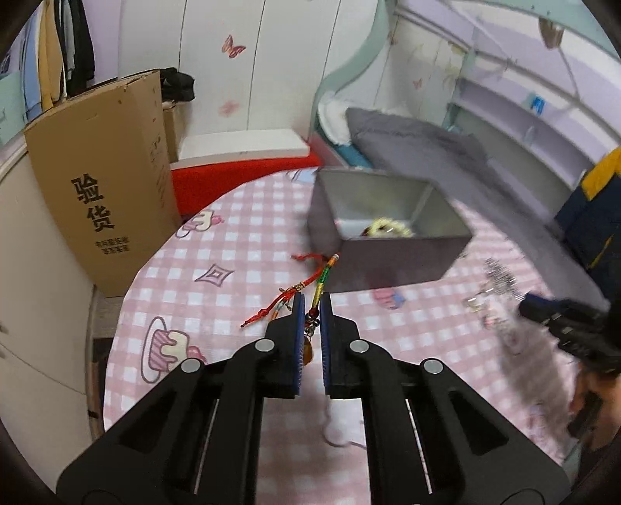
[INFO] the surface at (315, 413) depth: 13.0 cm.
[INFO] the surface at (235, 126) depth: 120.5 cm.
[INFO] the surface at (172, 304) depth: 16.6 cm.
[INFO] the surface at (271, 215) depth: 26.2 cm.
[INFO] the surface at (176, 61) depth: 79.9 cm.
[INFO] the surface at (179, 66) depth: 82.8 cm.
